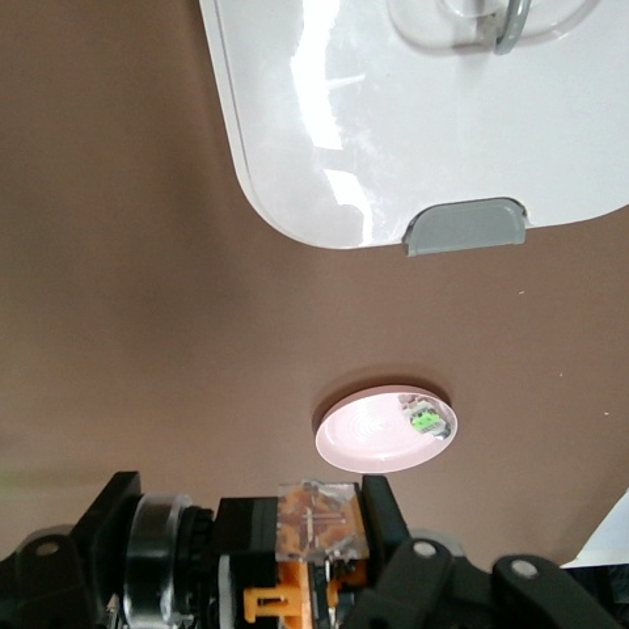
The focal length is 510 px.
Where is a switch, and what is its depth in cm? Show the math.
Location: (317, 523)
Opposite edges: (277, 521), (363, 526)
Size in the image = √((363 - 277)² + (526 - 521)²) = 86 px
True size ≈ 2.2 cm
Distance = focal length · true size / size in the image = 510 · 2.2 / 86 = 13.0 cm
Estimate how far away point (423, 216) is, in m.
0.27
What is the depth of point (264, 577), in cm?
12.1
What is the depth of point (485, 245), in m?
0.28
